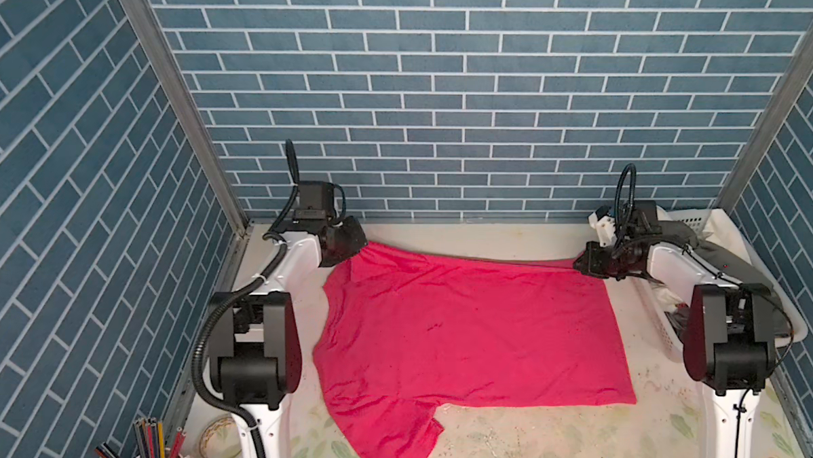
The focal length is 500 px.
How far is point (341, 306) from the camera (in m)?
1.068
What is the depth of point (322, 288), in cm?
109.9
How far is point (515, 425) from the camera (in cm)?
90.8
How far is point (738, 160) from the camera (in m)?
1.140
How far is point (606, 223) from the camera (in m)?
1.022
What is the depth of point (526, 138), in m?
1.084
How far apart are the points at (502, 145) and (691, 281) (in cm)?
55.0
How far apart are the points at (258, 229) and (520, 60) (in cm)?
73.8
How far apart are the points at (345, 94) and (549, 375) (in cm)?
69.0
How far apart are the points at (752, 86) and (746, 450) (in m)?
0.727
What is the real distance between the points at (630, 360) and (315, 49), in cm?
85.4
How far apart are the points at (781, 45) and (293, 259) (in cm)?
95.5
